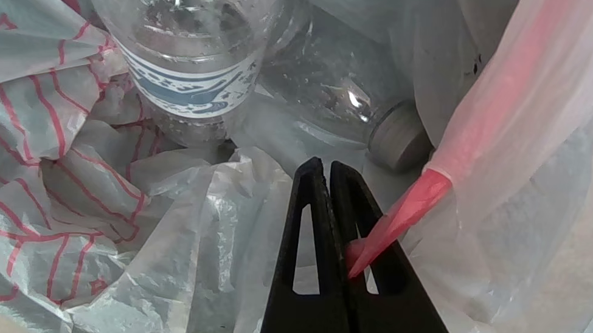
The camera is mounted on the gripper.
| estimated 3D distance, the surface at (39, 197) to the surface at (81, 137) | 4.0 cm |
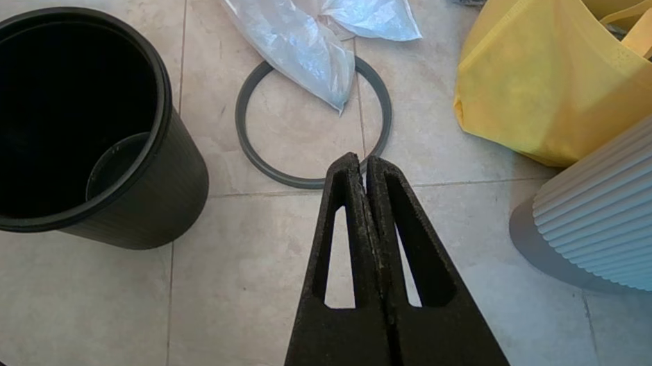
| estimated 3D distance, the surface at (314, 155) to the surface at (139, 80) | 28.0 cm |
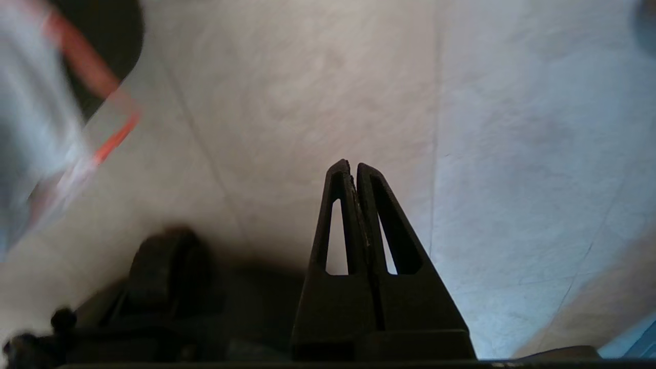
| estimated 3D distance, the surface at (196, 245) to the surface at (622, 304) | 91.4 cm |
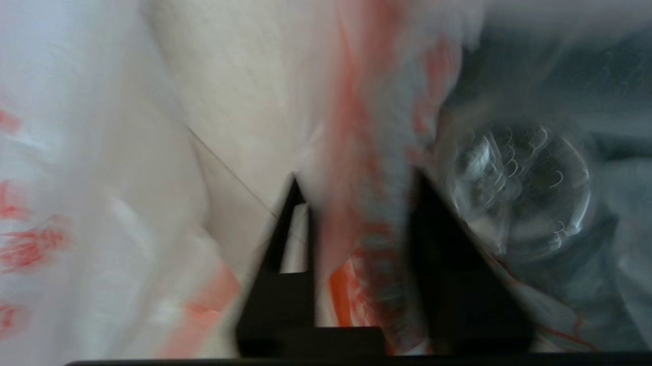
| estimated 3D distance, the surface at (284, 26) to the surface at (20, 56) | 23.4 cm |
